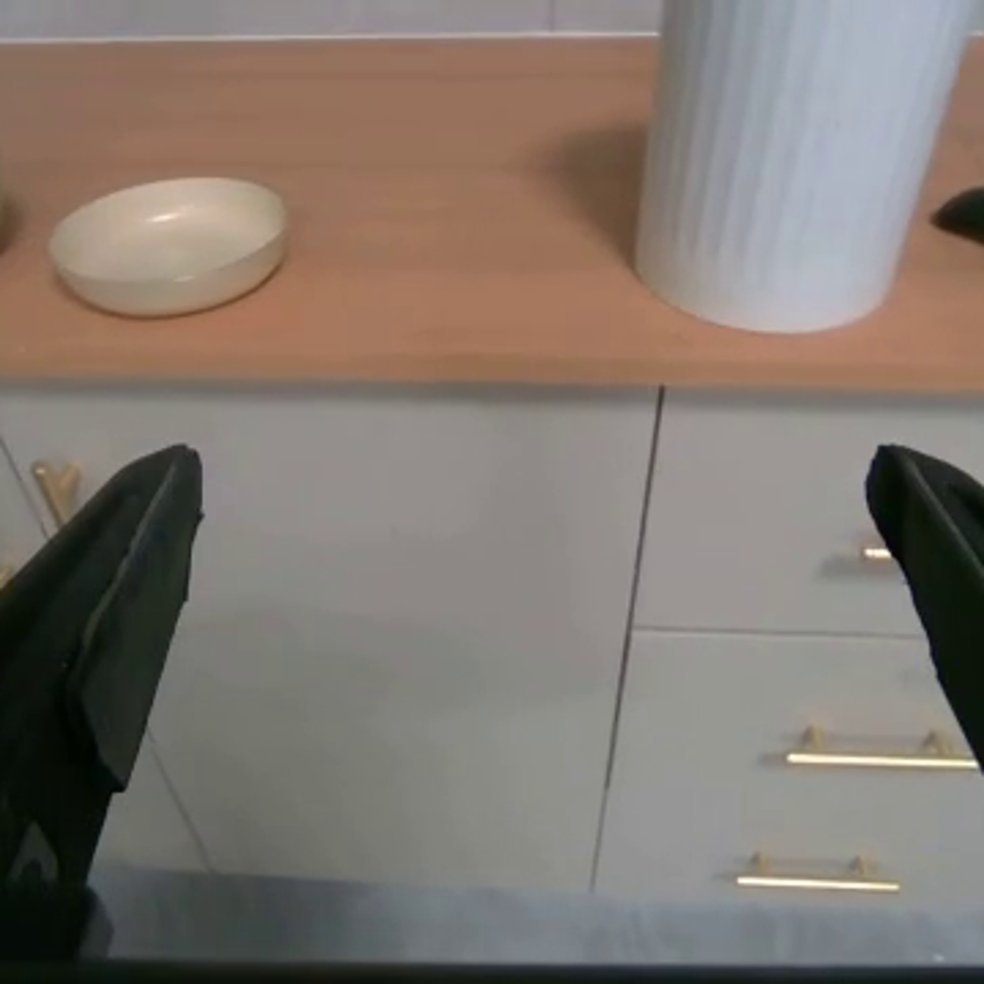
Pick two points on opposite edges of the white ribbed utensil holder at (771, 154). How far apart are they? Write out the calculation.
Physical size: about 13.1 cm
Opposite edges: (652, 140), (926, 173)
Size in pixels = sqrt((926 - 652)^2 + (173 - 140)^2) = 276 px
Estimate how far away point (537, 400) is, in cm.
48.4
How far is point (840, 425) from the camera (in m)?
0.487
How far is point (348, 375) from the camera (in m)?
0.453
